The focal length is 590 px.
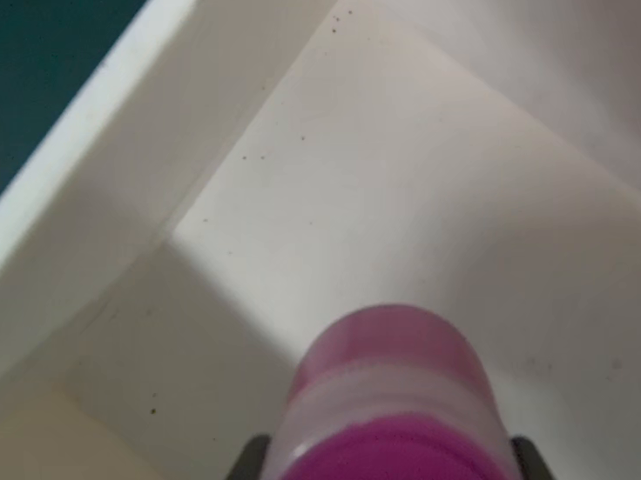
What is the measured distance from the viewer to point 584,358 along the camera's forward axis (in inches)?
5.53

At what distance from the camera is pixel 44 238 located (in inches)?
3.76

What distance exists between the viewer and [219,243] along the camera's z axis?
15.3 cm

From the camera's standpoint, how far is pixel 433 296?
14.2 centimetres

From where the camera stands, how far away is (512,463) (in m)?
0.07

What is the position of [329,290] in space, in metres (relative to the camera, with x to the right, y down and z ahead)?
(0.003, 0.011, 0.151)

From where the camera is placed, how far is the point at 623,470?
142 mm

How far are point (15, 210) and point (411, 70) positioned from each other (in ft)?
0.31

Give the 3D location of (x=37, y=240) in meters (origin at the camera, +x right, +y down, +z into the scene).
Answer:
(-0.042, -0.001, 0.093)

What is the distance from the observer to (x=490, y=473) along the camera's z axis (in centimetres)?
6.7

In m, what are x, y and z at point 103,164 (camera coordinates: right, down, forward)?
(-0.034, -0.012, 0.096)

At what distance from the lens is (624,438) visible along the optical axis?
14.2 centimetres

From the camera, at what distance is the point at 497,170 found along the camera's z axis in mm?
141
